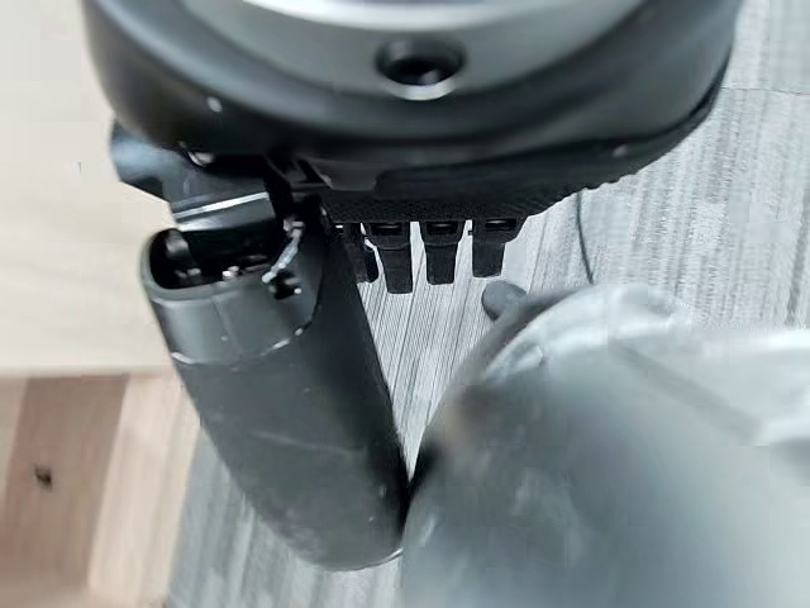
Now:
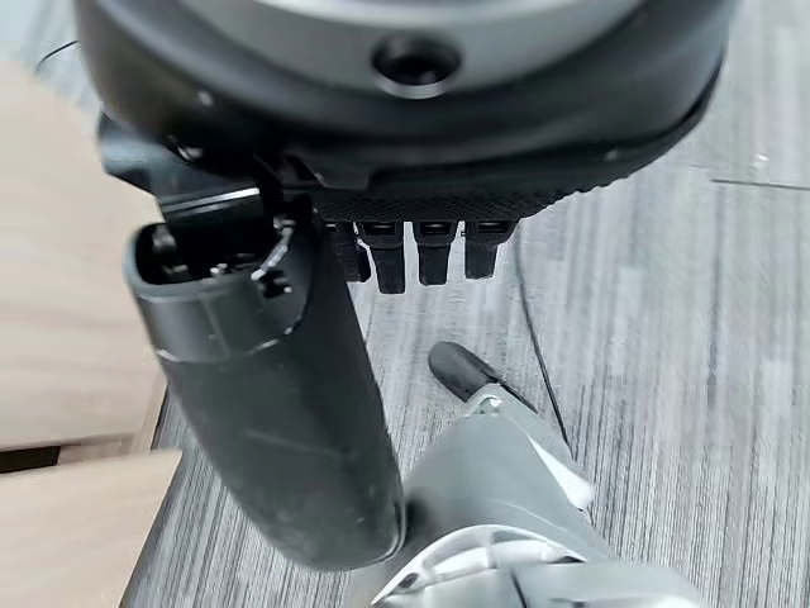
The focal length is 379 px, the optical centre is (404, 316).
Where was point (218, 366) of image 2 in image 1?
on the gripper
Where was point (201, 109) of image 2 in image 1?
on the gripper
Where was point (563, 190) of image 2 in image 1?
on the gripper
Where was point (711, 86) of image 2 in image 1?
on the gripper
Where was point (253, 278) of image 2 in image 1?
moved
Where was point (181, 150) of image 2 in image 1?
on the gripper
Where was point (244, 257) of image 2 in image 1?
on the gripper
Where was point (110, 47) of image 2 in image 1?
on the gripper
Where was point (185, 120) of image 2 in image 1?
on the gripper
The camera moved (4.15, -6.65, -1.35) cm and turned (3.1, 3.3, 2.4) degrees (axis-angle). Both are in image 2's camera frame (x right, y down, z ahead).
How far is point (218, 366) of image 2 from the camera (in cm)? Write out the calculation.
Same point in image 1: it moves with the camera, so can't triangulate
Depth ~ 5.2 cm
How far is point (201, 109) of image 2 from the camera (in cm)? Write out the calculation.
Same point in image 1: it moves with the camera, so can't triangulate
Depth ~ 4.5 cm
